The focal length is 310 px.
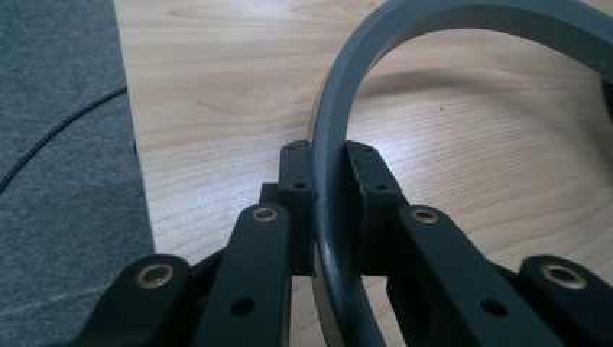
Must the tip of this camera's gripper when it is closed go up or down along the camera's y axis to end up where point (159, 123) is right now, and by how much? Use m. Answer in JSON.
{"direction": "up", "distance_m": 0.027}

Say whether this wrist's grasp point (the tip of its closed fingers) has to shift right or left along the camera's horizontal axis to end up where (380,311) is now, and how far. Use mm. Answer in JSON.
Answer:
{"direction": "right", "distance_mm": 25}

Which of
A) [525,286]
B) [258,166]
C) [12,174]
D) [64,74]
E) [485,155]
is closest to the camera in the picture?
[525,286]

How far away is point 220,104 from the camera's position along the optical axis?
0.169m

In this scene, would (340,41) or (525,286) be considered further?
(340,41)

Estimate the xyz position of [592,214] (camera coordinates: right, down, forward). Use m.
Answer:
(0.189, 0.027, 0.206)

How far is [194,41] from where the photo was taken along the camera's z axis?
18.0cm

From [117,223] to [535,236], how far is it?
76.4 cm

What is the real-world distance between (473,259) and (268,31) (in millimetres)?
179

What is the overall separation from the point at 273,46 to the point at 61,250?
0.723 m

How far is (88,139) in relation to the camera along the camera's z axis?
748mm

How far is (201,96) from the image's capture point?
168 mm

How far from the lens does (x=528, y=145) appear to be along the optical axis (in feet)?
0.701

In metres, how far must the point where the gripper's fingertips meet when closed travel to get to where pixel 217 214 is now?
0.066

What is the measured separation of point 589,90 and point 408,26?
21.7 centimetres

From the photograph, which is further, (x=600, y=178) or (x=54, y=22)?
(x=54, y=22)

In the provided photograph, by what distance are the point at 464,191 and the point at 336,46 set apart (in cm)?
12.1

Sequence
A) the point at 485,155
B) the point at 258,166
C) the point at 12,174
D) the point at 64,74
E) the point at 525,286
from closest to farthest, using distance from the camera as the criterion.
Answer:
1. the point at 525,286
2. the point at 258,166
3. the point at 485,155
4. the point at 12,174
5. the point at 64,74

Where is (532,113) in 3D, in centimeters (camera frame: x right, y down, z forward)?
(16.5, -4.4, 22.6)

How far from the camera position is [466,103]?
214mm

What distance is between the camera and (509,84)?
9.11 inches

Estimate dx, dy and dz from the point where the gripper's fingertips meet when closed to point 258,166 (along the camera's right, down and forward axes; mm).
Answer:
(-35, -5, 51)

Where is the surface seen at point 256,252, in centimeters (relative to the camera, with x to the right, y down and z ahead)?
(-1.0, 1.6, 6.4)

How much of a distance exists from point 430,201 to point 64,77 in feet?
3.114

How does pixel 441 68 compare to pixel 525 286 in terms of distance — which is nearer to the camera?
pixel 525 286

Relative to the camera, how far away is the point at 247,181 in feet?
0.519

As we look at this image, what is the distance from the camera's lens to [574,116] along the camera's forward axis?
237 millimetres
